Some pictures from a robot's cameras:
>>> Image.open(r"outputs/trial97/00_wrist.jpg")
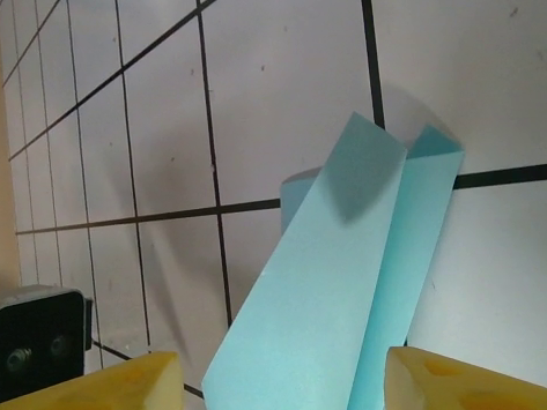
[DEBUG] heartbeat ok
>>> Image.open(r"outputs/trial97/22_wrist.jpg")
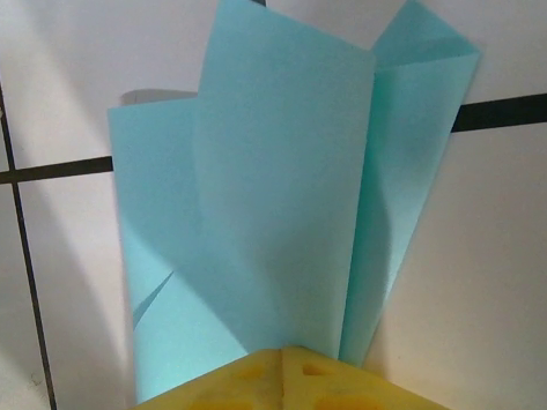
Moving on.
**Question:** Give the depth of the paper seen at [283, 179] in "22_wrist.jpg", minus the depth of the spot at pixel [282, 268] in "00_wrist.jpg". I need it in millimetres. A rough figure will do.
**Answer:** -38 millimeters.

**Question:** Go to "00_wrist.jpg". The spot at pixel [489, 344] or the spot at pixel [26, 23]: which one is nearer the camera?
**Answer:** The spot at pixel [489, 344].

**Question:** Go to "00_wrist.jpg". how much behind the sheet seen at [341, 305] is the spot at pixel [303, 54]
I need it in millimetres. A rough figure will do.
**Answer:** ~45 millimeters.

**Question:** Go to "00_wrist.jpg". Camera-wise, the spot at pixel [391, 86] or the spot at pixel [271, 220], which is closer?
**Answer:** The spot at pixel [391, 86].

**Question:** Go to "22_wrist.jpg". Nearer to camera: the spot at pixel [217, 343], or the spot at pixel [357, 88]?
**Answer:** The spot at pixel [357, 88].

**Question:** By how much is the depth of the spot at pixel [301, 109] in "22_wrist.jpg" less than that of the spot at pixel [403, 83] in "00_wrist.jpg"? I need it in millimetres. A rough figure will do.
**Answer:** 59 millimeters.

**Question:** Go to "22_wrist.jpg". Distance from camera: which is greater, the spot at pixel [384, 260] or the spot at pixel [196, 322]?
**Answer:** The spot at pixel [196, 322].

